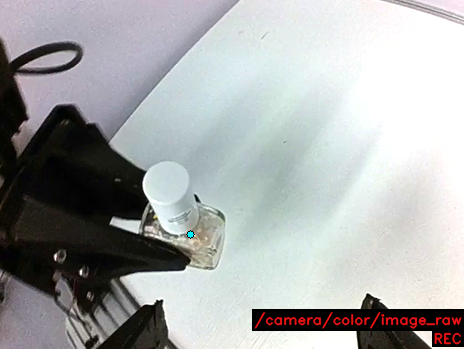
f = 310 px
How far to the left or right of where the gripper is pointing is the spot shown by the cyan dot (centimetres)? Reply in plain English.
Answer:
Maybe 3cm to the left.
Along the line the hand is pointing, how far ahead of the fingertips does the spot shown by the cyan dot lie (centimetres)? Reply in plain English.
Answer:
The spot shown by the cyan dot is 3cm ahead.
